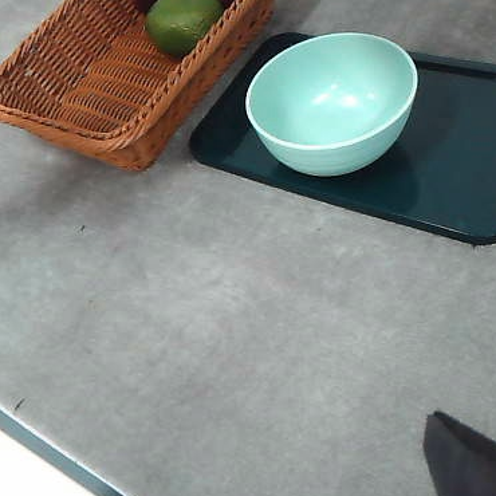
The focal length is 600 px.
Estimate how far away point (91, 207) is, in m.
0.519
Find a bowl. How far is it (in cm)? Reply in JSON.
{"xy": [331, 103], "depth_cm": 48.3}
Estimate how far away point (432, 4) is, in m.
0.542
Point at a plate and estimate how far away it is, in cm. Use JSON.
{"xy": [485, 144], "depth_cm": 43.8}
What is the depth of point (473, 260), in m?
0.395
